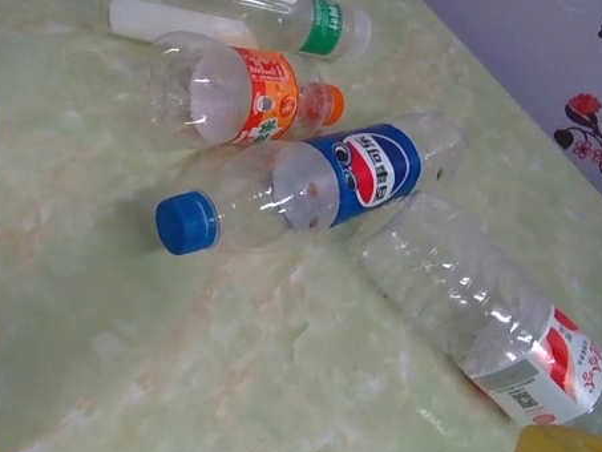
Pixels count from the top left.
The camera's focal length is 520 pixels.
<question>Cutting the photo along a vertical line between the blue-capped bottle at (279, 188) and the blue cap at (188, 227), which half, left or right, would the blue cap at (188, 227) end up in?</question>
<answer>left</answer>
<question>With x increasing rightward in the image, would sorting the list [the blue cap at (188, 227), the blue-capped bottle at (279, 188)] by ascending x leave it unchanged?</question>
<answer>yes</answer>
